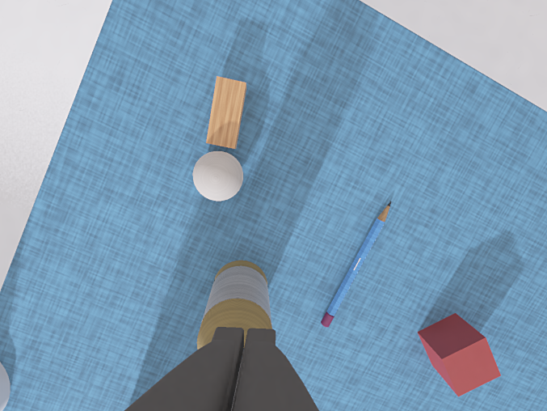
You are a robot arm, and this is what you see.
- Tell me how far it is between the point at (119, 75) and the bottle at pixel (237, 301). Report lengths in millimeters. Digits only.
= 200
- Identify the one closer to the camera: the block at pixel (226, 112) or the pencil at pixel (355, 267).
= block
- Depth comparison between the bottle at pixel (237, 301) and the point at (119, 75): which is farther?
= point at (119, 75)
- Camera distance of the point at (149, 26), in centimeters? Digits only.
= 25.6
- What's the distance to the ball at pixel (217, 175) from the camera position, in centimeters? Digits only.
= 23.9
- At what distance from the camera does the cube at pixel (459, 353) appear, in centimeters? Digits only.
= 27.5
